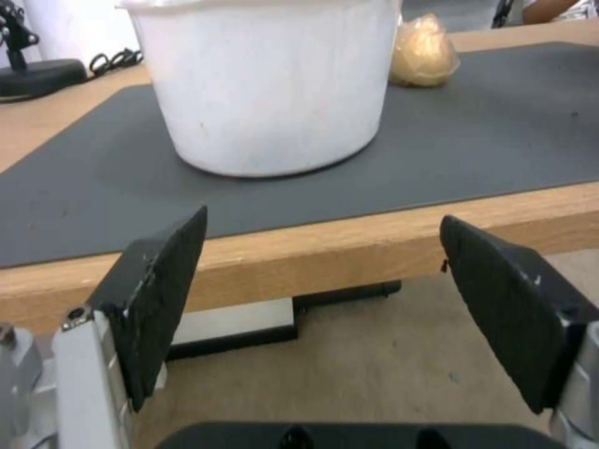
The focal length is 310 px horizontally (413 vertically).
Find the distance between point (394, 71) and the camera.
Close to 391 mm.

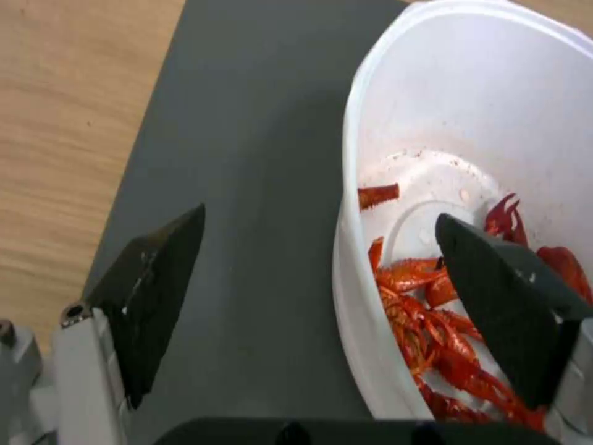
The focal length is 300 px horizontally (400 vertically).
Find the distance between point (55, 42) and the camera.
Close to 248 mm.

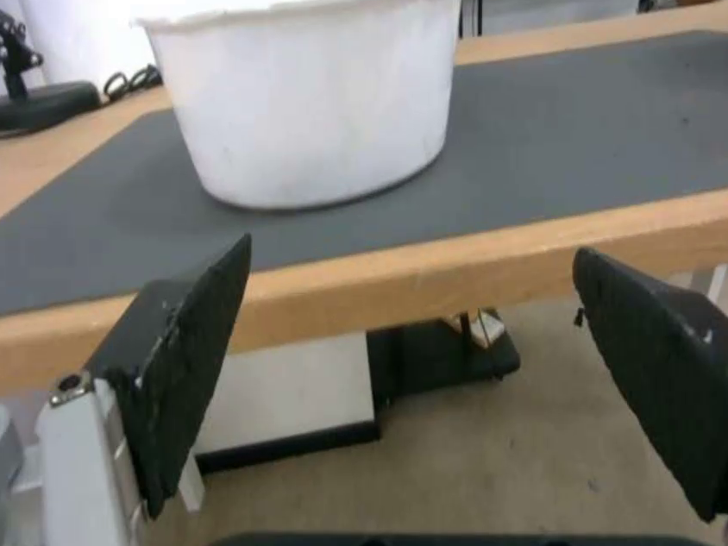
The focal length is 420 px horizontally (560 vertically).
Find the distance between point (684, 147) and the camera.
Close to 293 mm.

